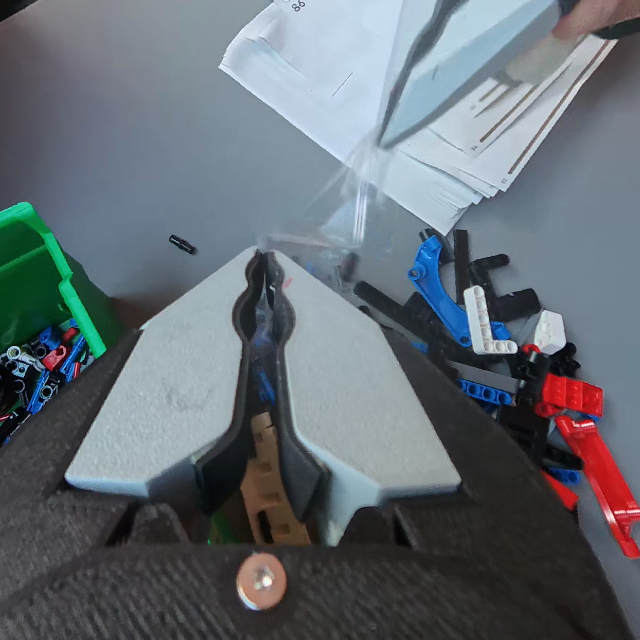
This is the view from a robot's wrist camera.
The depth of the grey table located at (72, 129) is 0.25 meters.
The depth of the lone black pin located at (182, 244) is 0.24 meters.
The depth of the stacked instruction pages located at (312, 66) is 0.27 meters.
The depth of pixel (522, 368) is 0.25 meters.
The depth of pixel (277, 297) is 0.11 meters.
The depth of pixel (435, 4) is 0.14 meters.
